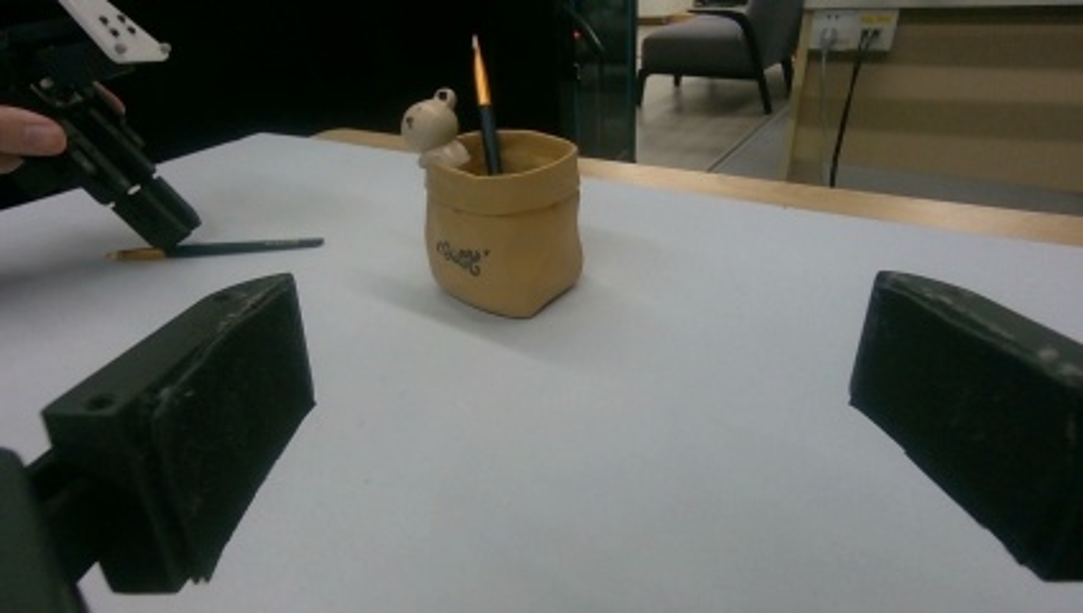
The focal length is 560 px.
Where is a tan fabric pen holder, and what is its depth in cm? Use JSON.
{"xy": [504, 243], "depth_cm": 26.3}
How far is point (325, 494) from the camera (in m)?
0.200
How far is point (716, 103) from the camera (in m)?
3.441
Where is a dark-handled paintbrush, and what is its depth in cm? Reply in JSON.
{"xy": [233, 249], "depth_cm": 37.9}
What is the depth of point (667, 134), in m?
2.965
